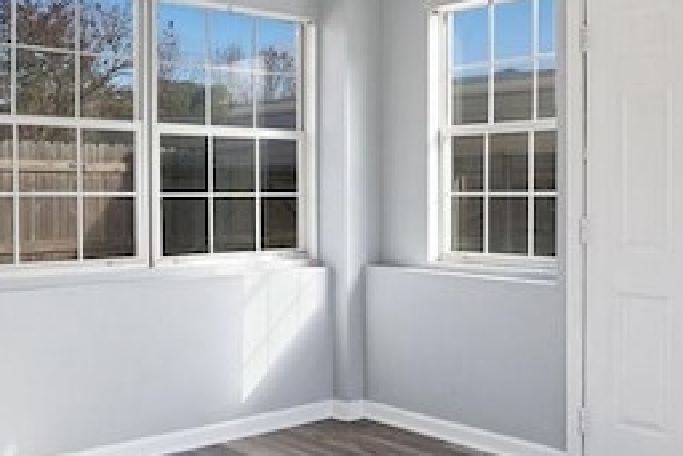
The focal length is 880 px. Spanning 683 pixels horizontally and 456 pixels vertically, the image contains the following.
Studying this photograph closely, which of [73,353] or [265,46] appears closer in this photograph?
[73,353]

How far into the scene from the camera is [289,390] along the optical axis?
5.07 metres

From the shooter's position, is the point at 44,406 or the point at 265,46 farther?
the point at 265,46

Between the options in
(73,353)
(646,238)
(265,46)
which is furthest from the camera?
(265,46)

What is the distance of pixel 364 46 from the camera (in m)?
5.14

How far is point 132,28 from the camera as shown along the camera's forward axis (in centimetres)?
465

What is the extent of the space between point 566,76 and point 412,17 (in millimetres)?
1330

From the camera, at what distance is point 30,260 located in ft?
14.3

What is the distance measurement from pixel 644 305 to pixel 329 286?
6.67ft

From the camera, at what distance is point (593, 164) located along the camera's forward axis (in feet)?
12.7

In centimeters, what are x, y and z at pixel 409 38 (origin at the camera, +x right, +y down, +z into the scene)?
(40, -110, 504)

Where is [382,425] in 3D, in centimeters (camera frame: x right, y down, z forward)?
(25, 111, 504)

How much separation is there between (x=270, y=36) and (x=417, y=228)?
4.62 ft

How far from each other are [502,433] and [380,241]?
1.42m

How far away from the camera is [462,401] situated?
4606mm

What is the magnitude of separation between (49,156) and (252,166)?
1.13 m

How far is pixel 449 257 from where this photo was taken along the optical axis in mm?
4942

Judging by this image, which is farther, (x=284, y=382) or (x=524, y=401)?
(x=284, y=382)

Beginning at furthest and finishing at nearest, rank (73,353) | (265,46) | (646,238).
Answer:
(265,46), (73,353), (646,238)

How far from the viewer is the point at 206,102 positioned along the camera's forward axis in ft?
16.1

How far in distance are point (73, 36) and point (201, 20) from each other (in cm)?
71

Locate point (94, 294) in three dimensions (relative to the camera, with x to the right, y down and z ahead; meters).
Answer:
(-1.14, 0.31, 4.39)

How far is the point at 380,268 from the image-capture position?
16.8 ft
